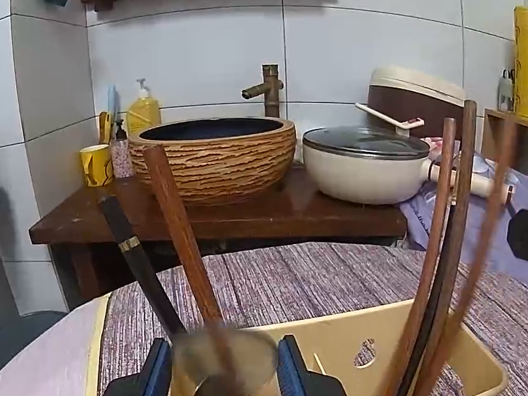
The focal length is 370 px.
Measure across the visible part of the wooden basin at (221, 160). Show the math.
Actual size ≈ 34.0 cm
Edges: (132, 163), (292, 159)
Size in the image = √((292 − 132)² + (163 − 159)²) = 160 px
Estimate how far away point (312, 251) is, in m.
0.55
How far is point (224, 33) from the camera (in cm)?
92.6
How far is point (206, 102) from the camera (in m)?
1.02
